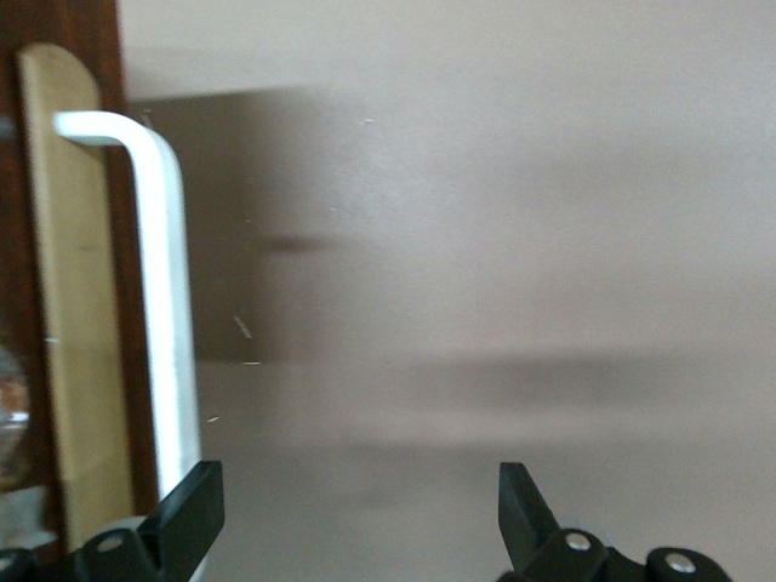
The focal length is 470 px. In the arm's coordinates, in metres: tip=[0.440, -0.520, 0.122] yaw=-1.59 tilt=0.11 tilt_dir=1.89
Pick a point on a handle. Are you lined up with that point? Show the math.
Handle: pixel (164, 291)
Spot straight below the gripper: (396, 369)
Offset right in the image: about -0.074 m
Offset up in the image: about 0.064 m
Image right, in the arm's axes = (cos(yaw), sin(yaw)) = (cos(-1.59), sin(-1.59)) = (-0.019, -1.000)
Image up, in the arm's axes = (-sin(yaw), cos(yaw)) = (1.000, -0.019)
Move = offset right * image right + offset up * image up = -0.074 * (-0.019, -1.000) + 0.064 * (1.000, -0.019) = (0.065, 0.073) m
Target = tip + move = (0.440, -0.520) + (0.065, 0.073) = (0.505, -0.447) m
Distance to move = sqrt(0.065^2 + 0.073^2) = 0.098 m
Lined up (within 0.02 m)? 0.098 >= 0.02, so no
